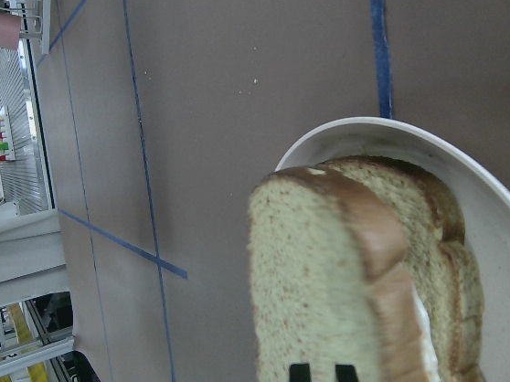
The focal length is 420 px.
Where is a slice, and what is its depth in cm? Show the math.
Location: (441, 267)
Edge pixels: (375, 157), (479, 344)
Apparent size = √((479 - 375)² + (344 - 157)²) = 214 px
True size ≈ 9.7 cm
Distance = focal length × true size / apparent size = 420 × 9.7 / 214 = 19.0 cm
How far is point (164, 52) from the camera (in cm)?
45.9
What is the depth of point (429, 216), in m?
0.187
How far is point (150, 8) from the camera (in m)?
0.473
